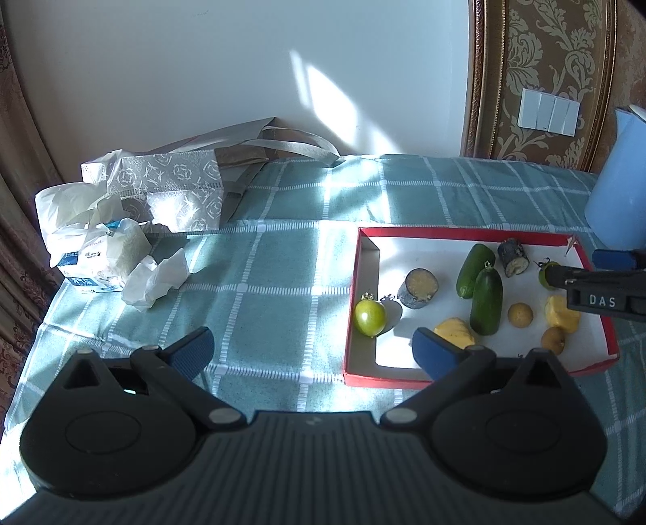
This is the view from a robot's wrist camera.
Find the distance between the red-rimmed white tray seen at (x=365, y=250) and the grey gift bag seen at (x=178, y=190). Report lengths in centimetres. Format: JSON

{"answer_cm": 29}

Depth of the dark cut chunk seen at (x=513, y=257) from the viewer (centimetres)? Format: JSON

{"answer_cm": 30}

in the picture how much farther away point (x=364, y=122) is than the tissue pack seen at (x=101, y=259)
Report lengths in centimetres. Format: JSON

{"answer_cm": 31}

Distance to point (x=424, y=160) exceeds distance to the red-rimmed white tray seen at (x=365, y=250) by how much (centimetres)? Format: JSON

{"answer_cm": 14}

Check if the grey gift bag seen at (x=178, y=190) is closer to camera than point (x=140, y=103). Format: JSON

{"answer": true}

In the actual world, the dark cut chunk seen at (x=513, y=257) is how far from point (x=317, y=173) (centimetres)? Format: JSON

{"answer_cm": 34}

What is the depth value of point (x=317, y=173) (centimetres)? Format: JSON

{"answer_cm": 51}

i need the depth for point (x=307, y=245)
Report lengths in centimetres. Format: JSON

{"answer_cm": 39}

